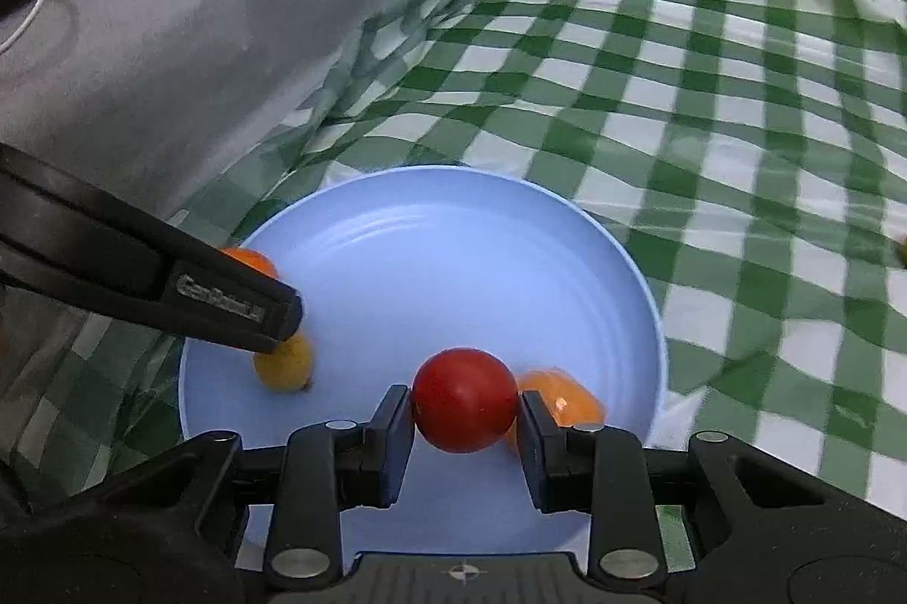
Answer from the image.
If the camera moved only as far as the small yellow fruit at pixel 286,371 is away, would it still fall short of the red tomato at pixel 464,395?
no
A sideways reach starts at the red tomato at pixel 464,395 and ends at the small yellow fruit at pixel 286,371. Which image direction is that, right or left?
left
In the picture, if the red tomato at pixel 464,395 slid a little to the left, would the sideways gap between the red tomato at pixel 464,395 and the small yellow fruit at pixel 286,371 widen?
no
